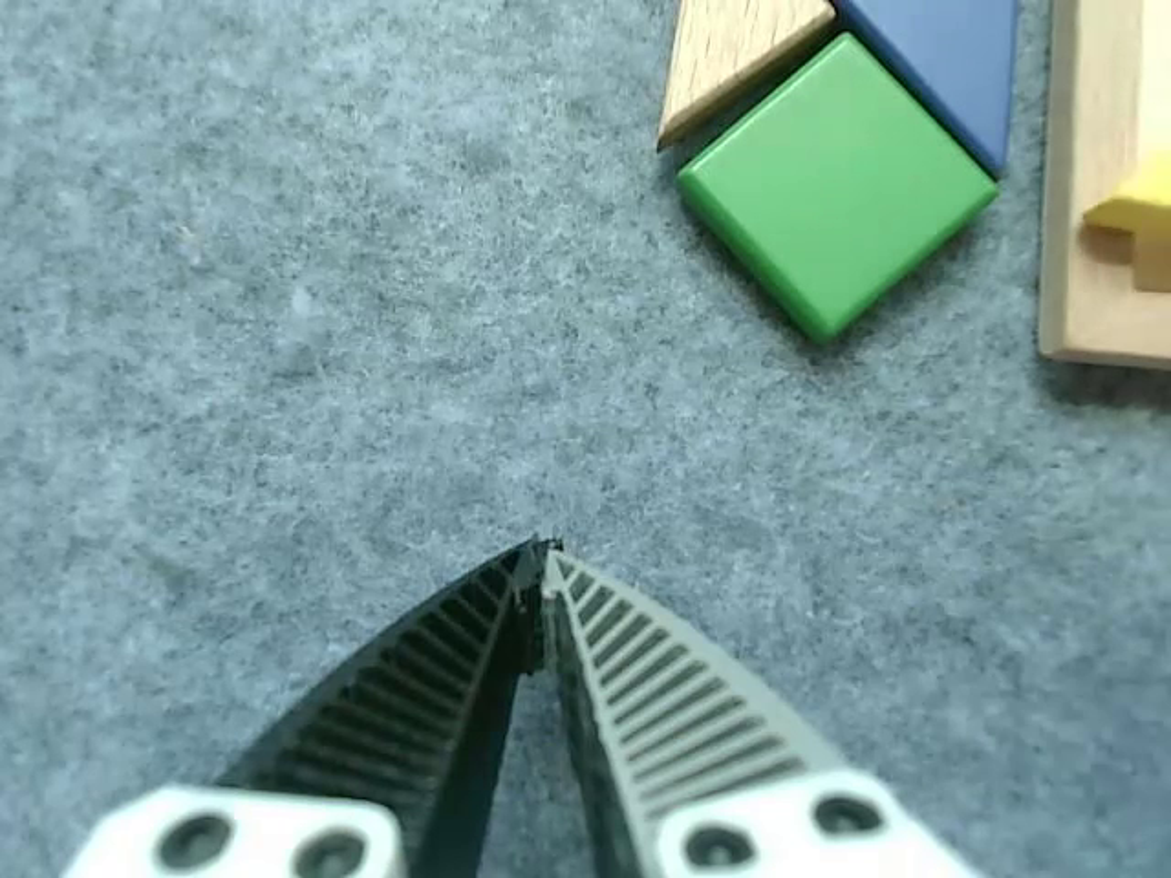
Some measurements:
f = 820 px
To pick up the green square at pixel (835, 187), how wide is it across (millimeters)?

about 35 mm

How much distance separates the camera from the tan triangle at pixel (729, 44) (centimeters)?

about 12.9 cm

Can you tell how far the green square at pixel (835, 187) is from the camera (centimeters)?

about 12.7 cm

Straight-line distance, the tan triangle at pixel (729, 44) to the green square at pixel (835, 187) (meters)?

about 0.028 m

